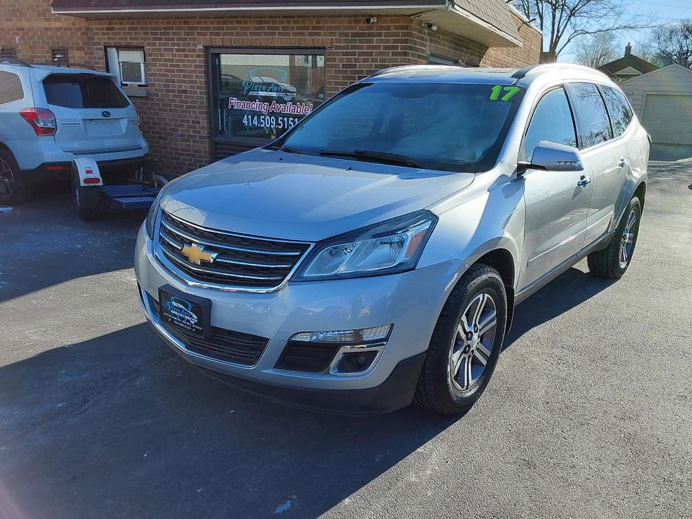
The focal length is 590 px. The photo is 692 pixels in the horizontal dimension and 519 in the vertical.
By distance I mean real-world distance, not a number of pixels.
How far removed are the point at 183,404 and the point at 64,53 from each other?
9.54m

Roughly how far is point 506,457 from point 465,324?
693 mm

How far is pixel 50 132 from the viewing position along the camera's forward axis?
290 inches

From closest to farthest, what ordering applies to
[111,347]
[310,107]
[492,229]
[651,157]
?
[492,229] < [111,347] < [310,107] < [651,157]

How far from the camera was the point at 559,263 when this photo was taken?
4.29 metres

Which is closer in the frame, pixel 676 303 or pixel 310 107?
pixel 676 303

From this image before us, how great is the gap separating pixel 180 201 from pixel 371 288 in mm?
1274

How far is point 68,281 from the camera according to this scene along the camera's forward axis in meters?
5.32

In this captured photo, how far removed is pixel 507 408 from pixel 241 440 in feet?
5.02

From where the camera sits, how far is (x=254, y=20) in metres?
8.72

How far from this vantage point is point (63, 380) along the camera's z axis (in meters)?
3.56

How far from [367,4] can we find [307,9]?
861 mm

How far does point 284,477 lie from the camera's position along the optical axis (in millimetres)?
2748

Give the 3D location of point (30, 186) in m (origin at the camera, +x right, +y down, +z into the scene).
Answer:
(-4.32, -0.99, 8.01)

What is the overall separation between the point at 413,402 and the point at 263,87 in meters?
7.03

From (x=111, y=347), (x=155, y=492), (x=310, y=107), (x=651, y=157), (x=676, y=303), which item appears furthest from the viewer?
(x=651, y=157)

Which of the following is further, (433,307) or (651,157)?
(651,157)

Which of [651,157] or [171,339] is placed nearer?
[171,339]

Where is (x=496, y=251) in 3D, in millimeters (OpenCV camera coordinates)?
(848, -44, 3303)

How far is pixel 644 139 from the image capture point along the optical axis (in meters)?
5.89

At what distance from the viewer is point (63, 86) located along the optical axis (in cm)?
759

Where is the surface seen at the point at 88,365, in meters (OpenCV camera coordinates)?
(-1.66, 0.68, 3.76)

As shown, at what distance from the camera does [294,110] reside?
8.93 metres
